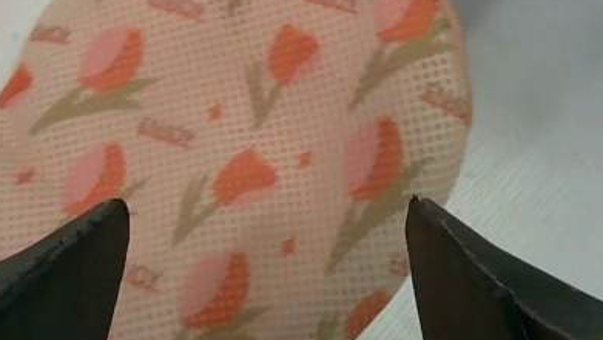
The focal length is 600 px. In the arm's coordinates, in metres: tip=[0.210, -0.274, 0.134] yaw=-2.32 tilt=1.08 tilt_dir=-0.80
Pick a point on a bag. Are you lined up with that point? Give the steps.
Bag: at (245, 64)
Where the gripper would land if lowered straight down: (265, 221)
Gap right in the image ≈ -0.009 m
Gap up in the image ≈ 0.058 m
Image right, in the arm's axes = (cos(yaw), sin(yaw)) = (cos(-2.32), sin(-2.32)) = (-0.681, -0.732)
Image up, in the arm's axes = (-sin(yaw), cos(yaw)) = (0.732, -0.681)
Move = gap right * image right + gap up * image up = -0.009 * (-0.681, -0.732) + 0.058 * (0.732, -0.681) = (0.049, -0.033) m
Target = tip + move = (0.210, -0.274) + (0.049, -0.033) = (0.259, -0.307) m
Distance to move = sqrt(0.049^2 + (-0.033)^2) = 0.059 m
Lined up (within 0.02 m)? 0.059 >= 0.02, so no
